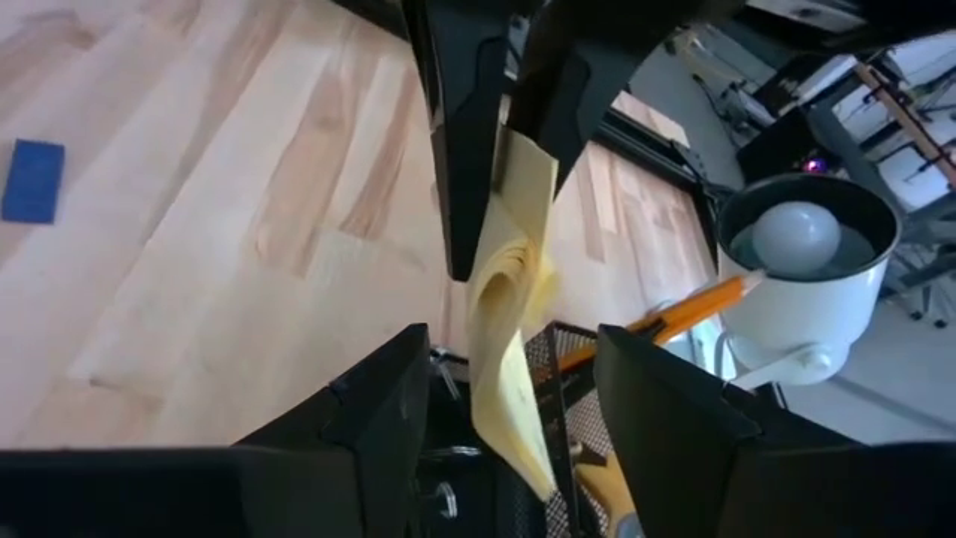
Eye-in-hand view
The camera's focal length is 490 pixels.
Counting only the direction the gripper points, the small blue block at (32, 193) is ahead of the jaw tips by 15.6 centimetres.
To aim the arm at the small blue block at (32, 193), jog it 24.6 centimetres left and 0.1 centimetres up.
